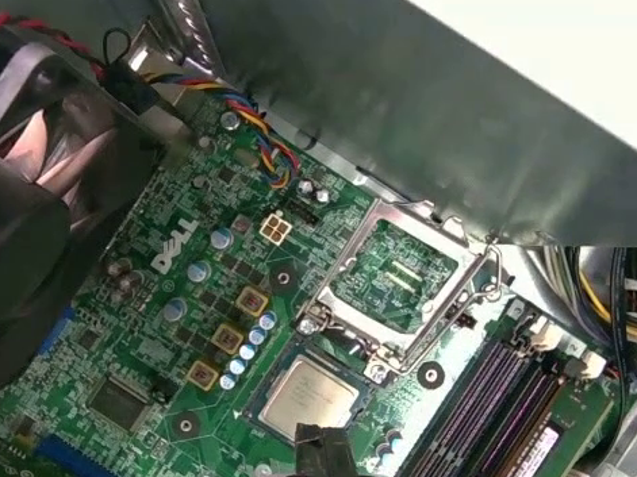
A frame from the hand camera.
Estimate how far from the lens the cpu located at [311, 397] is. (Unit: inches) about 8.7 in
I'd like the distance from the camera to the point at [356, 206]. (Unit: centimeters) about 23.0 cm
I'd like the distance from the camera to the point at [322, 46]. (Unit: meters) about 0.129 m
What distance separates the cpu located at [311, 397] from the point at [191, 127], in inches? about 4.8 in
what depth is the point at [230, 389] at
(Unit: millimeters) about 226 mm
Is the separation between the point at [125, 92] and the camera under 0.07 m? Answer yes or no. no
